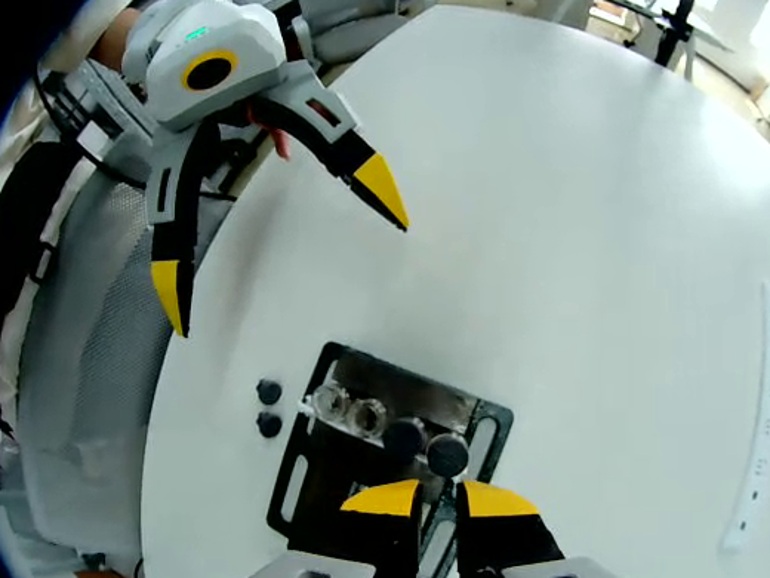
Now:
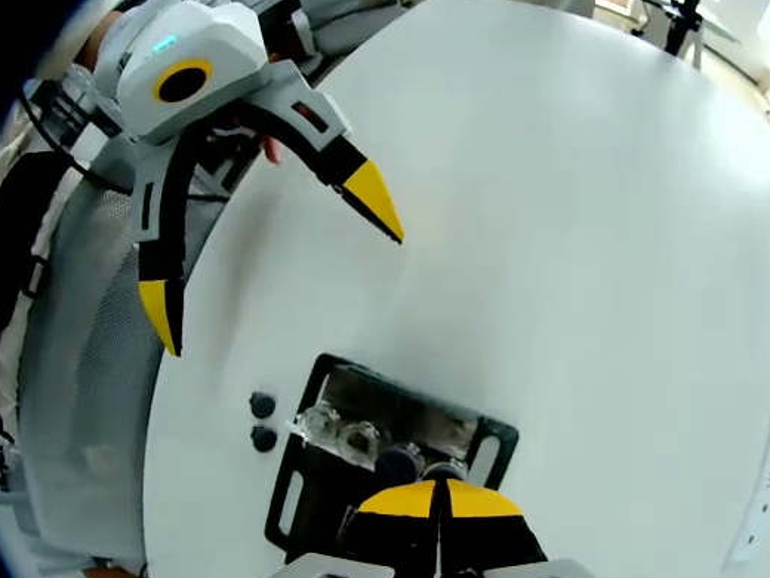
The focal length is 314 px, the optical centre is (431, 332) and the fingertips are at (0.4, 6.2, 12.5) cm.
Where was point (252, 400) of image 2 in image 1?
[259, 387]
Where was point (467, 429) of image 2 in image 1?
[467, 405]
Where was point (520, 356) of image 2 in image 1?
[516, 344]
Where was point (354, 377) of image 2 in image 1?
[360, 361]
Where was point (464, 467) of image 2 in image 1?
[464, 442]
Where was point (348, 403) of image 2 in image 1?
[356, 382]
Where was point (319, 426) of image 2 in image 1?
[328, 404]
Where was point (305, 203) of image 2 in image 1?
[313, 200]
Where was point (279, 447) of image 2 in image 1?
[285, 431]
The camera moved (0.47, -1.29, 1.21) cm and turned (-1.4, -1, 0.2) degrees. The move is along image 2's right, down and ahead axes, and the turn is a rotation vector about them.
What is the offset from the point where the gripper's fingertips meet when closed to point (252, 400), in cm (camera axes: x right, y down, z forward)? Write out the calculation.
Match in image 1: (259, 387)
Lens distortion: too large to triangulate
Depth: about 19.0 cm
Right of the camera: about -12.5 cm
Down from the camera: about 4.7 cm
Offset = (right, down, depth) - fingertips = (-12.5, 4.7, 19.0) - (0.4, 6.2, 12.5) = (-12.9, -1.5, 6.5) cm
Is that point where the fingertips would close? no
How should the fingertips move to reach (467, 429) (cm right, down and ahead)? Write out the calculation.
Match in image 1: (467, 405)
Lens distortion: small
Corrected for the turn = (467, 405) rotated by (1.4, 1, -0.2) degrees = (473, 397)
Disparity in y = 397 - 429 = -32 px
Pixels from centre = 397 - 332 = 65 px
Depth = (focal length * move down - pixels from centre * move ahead) / disparity = (314 * (-1.29) - 65 * 1.21) / (-32) = (-405.06 - 78.65) / (-32) = -483.71 / (-32) = 15.1 cm
Right of the camera: about 1.8 cm
Down from the camera: about 4.8 cm
Offset = (right, down, depth) - fingertips = (1.8, 4.8, 15.1) - (0.4, 6.2, 12.5) = (1.4, -1.4, 2.6) cm
Is that point where the fingertips would close? no
